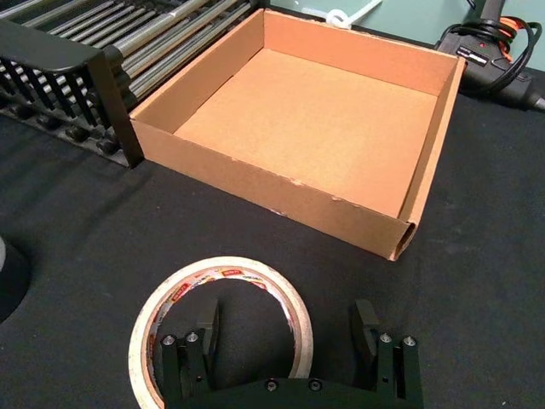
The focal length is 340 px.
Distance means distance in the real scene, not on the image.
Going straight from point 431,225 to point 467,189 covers 5 cm.
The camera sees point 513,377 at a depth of 17 cm.
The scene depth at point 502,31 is 29 cm.
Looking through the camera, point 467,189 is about 24 cm away.
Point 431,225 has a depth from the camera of 22 cm.
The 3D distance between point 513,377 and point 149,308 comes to 19 cm.
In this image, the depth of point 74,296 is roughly 19 cm.
